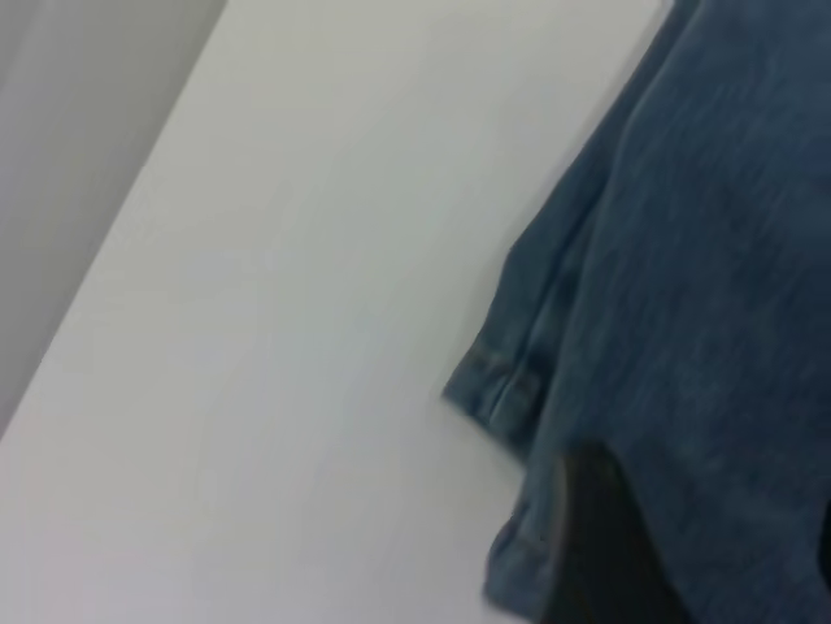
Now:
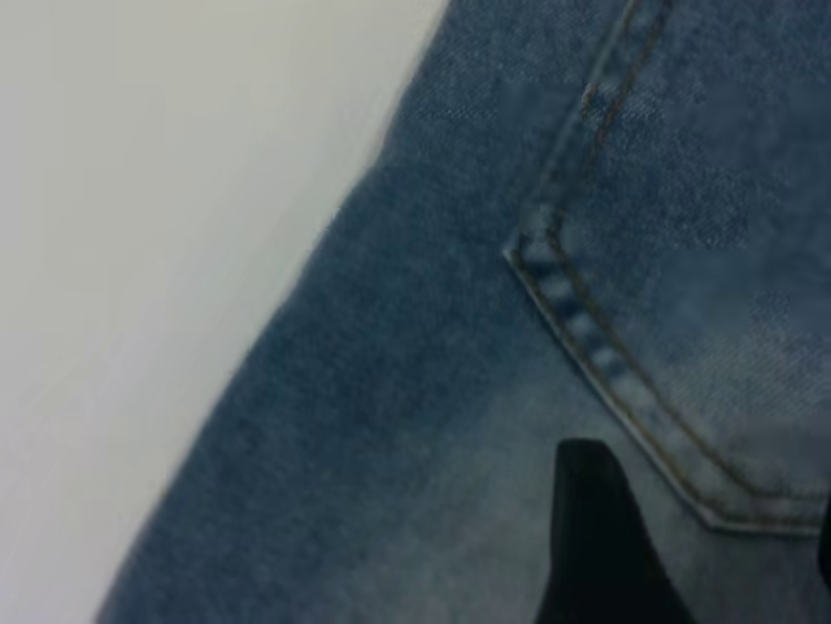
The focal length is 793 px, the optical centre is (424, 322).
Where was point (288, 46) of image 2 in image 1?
out of view
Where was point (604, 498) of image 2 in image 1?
on the gripper
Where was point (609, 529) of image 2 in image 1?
on the gripper
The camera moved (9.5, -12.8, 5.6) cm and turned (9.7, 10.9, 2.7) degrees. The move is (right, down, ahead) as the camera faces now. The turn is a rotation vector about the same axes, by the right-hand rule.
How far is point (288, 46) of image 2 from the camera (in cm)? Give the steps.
Match in image 1: out of view, so can't triangulate
Estimated depth ~ 20.1 cm
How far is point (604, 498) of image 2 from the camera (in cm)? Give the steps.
Match in image 1: it moves with the camera, so can't triangulate
Estimated depth ~ 10.3 cm
